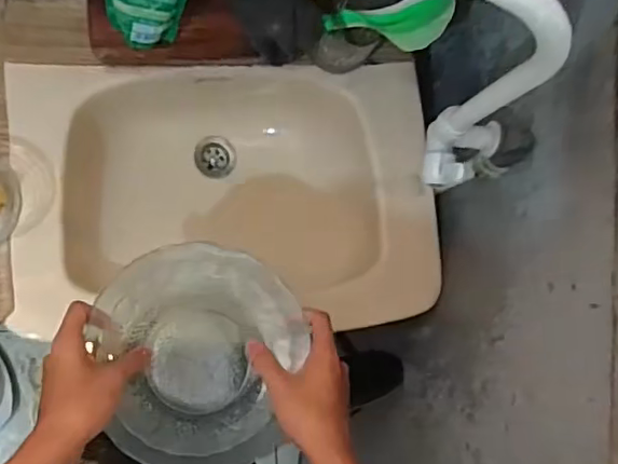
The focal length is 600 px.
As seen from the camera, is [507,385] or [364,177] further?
[364,177]

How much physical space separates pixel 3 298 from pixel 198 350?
0.242m

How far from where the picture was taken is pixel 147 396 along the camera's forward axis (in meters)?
0.566

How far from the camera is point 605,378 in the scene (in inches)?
18.70

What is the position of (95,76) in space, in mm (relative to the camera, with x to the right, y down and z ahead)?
(-261, -189, 734)

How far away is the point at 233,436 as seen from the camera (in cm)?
57.1

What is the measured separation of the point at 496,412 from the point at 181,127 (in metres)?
0.560

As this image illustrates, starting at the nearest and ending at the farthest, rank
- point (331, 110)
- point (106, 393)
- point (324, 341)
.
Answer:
point (106, 393)
point (324, 341)
point (331, 110)

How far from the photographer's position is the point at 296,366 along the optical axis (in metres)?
0.597

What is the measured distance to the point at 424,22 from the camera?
0.660 meters

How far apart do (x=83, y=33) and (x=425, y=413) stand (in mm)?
629

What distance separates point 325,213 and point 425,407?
0.304 meters

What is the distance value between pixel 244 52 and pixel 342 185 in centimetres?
23.3

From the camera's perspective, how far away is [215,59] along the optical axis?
2.467 feet

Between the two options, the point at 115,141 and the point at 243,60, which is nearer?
the point at 243,60

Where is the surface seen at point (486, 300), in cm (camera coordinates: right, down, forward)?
(19.3, 7.6, 67.1)

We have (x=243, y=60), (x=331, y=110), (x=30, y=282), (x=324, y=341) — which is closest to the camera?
(x=324, y=341)

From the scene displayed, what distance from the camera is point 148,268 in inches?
23.47

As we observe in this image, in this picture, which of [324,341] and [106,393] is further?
[324,341]

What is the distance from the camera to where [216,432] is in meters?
0.577

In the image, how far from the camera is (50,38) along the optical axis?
0.707m

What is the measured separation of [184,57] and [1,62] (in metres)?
0.213

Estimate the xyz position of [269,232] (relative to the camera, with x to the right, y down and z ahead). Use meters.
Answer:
(-0.061, 0.002, 0.905)
